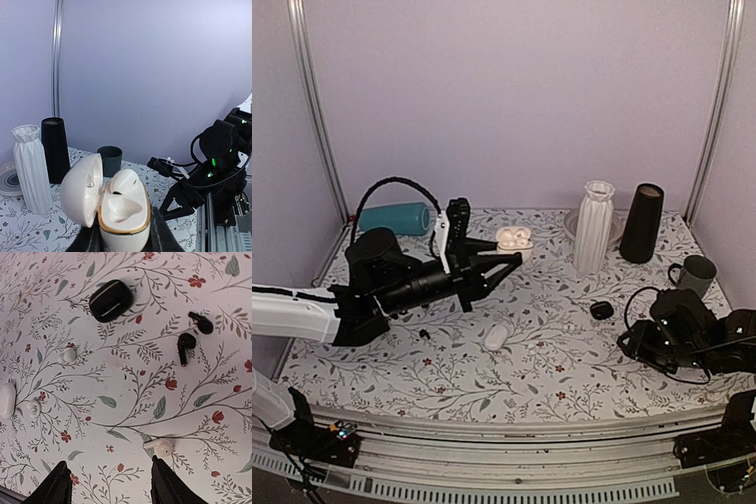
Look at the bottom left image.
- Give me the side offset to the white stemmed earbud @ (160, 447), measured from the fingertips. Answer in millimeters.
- About 47 millimeters to the right.
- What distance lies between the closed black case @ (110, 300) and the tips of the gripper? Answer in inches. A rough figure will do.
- About 7 inches straight-line.
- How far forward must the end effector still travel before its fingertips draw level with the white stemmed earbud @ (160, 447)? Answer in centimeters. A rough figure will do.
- About 5 centimeters, forward only.
